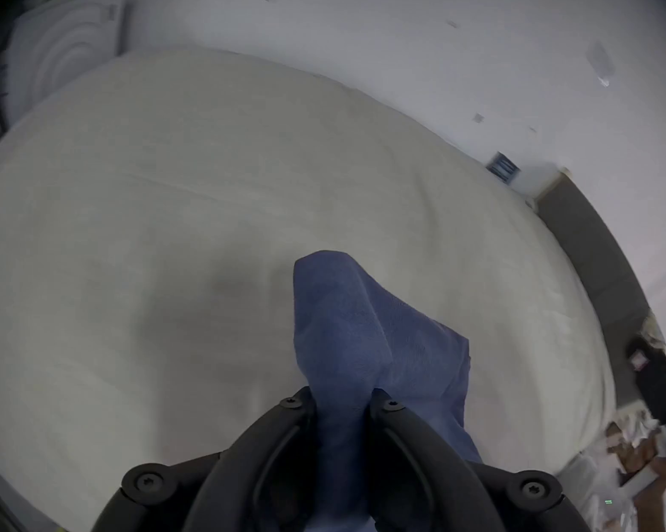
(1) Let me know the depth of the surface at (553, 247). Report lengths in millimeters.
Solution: The surface at (553, 247) sits about 764 millimeters away.
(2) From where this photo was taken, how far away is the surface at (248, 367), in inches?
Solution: Estimated at 6.6 inches.
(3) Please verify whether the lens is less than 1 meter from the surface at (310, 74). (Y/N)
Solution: Y.
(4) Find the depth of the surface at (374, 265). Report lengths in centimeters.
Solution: That's 27.7 centimeters.
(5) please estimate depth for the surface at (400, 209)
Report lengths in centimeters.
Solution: Approximately 36.5 centimeters.
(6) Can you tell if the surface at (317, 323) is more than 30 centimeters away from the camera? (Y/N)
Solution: N.
